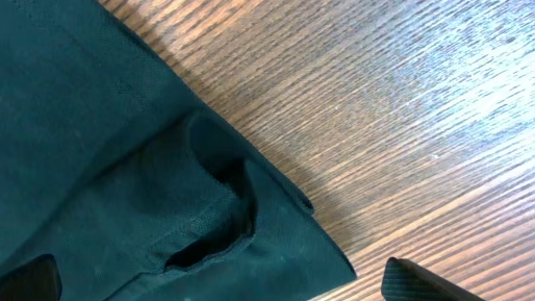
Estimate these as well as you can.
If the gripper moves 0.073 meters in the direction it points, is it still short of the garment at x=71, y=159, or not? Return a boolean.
False
